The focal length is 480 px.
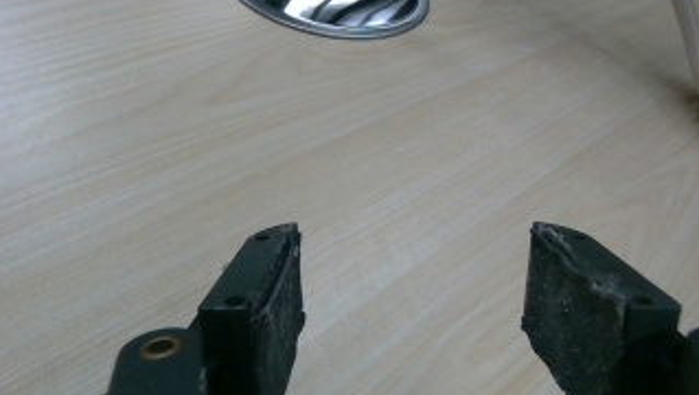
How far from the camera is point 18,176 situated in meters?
0.208

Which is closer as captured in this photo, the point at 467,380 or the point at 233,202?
the point at 467,380

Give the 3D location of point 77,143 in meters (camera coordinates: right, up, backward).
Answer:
(-0.125, 0.025, -0.227)

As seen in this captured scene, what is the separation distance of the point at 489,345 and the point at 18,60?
0.903 feet

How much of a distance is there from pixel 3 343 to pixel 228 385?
0.466ft

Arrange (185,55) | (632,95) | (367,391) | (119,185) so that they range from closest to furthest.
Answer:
(367,391) < (119,185) < (185,55) < (632,95)

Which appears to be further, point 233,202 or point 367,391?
point 233,202

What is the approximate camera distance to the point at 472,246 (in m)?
0.226

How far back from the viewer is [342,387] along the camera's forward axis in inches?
6.78

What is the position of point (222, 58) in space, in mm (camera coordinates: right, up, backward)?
(-76, 83, -293)

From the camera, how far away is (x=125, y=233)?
0.649ft

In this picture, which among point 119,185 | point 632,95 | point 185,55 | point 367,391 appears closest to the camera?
point 367,391

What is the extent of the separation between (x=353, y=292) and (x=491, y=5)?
31.3cm

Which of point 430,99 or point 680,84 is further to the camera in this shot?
point 680,84

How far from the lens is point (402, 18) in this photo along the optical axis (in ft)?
1.134

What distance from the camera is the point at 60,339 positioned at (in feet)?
0.554

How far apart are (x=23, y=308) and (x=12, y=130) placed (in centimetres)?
9.5

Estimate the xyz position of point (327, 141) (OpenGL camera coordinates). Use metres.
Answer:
(-0.011, 0.030, -0.259)

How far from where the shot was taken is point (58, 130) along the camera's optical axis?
23.0 centimetres

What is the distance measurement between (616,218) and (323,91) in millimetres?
184

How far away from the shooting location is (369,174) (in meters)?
0.247

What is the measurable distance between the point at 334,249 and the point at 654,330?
0.157m

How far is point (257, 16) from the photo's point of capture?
1.081 ft
